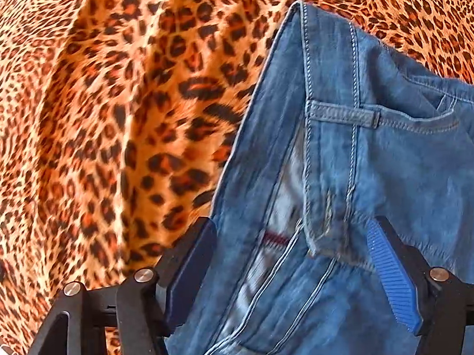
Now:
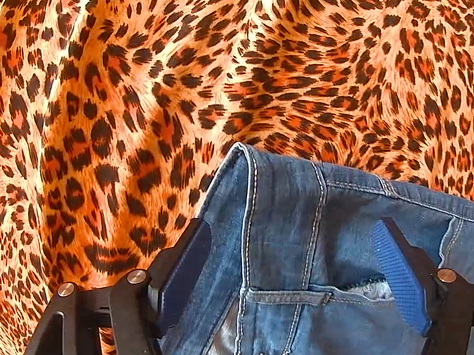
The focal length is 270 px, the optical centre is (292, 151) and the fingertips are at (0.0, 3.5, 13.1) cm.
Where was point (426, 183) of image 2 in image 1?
[421, 55]
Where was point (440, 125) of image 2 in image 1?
[419, 20]
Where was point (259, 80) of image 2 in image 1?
out of view
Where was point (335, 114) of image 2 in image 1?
[348, 5]
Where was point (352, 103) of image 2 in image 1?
[357, 1]
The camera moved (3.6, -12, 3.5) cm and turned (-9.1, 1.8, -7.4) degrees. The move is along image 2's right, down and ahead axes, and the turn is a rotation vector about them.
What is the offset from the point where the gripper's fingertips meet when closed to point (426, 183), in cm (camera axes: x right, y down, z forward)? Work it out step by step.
Match in image 1: (421, 55)
Lens distortion: too large to triangulate
Depth ~ 16.9 cm
Right of the camera ~ 9.2 cm
Down from the camera ~ 2.2 cm
From the fingertips = (right, down, depth) - fingertips = (9.2, 2.2, 16.9) - (0.0, 3.5, 13.1) = (9.2, -1.3, 3.8) cm
Is that point where the fingertips would close? no
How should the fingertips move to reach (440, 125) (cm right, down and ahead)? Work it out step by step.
Match in image 1: (419, 20)
Lens distortion: too large to triangulate
Depth ~ 17.0 cm
Right of the camera ~ 10.4 cm
Down from the camera ~ -1.8 cm
From the fingertips = (right, down, depth) - fingertips = (10.4, -1.8, 17.0) - (0.0, 3.5, 13.1) = (10.4, -5.3, 3.9) cm
Is that point where the fingertips would close? no
